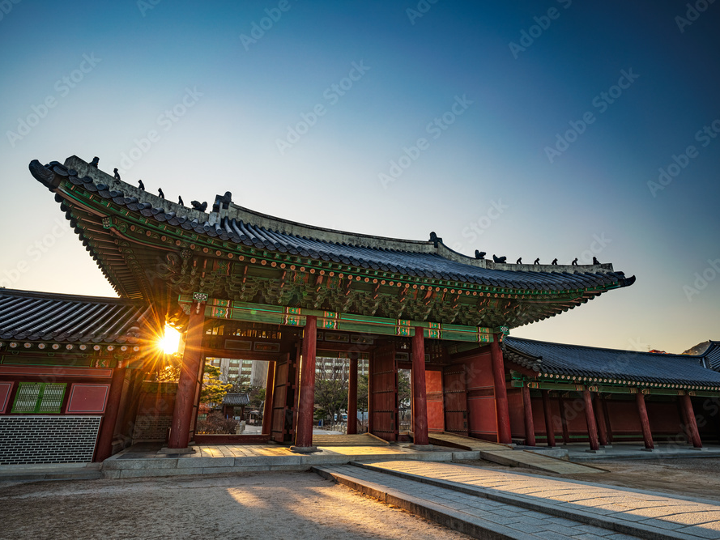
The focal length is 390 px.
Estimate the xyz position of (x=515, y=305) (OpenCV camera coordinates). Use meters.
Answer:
(5.46, 1.26, 13.62)

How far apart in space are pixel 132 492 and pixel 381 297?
25.7 ft

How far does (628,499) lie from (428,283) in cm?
747

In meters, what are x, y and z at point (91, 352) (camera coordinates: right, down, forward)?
(-7.03, 2.17, 10.47)

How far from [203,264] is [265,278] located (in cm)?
165

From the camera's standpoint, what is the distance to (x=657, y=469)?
11.4m

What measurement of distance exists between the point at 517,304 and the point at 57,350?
1368 centimetres

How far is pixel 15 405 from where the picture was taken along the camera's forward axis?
32.9 ft

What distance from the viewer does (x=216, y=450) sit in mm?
10957

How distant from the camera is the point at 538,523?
4.06 meters

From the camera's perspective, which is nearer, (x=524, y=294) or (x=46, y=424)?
(x=46, y=424)

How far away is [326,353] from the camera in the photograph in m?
16.5

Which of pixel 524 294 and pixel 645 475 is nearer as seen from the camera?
pixel 645 475

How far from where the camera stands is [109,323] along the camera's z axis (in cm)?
1171

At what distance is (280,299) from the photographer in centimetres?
1173

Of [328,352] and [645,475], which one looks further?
[328,352]

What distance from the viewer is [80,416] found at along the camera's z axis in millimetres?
10343

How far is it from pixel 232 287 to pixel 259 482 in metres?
5.22

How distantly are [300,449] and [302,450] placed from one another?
82 mm

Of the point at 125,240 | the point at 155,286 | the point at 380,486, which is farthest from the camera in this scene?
the point at 155,286

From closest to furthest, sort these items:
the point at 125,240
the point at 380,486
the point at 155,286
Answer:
the point at 380,486 → the point at 125,240 → the point at 155,286

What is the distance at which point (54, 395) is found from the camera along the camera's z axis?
407 inches

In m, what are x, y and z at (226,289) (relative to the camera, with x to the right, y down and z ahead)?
(-3.79, 0.56, 11.29)
